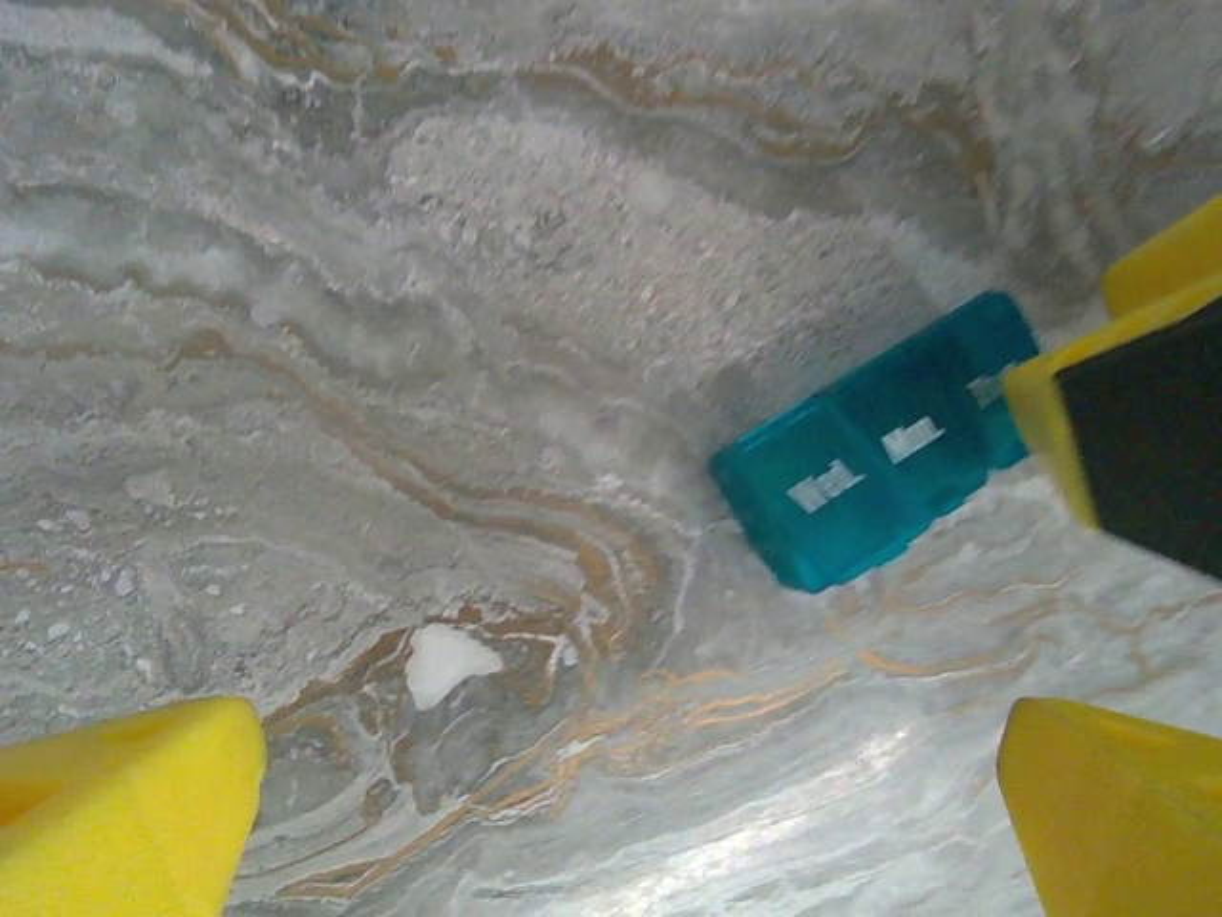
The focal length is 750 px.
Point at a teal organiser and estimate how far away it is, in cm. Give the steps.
Pixel: (833, 486)
Opposite edges: (852, 373), (938, 517)
Size in pixels = √((938 - 852)² + (517 - 373)²) = 168 px
Actual size ≈ 4.1 cm
Distance from the camera = focal length × actual size / size in pixels = 750 × 4.1 / 168 = 18.3 cm
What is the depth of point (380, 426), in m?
0.176
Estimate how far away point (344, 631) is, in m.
0.171
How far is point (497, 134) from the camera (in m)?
0.186
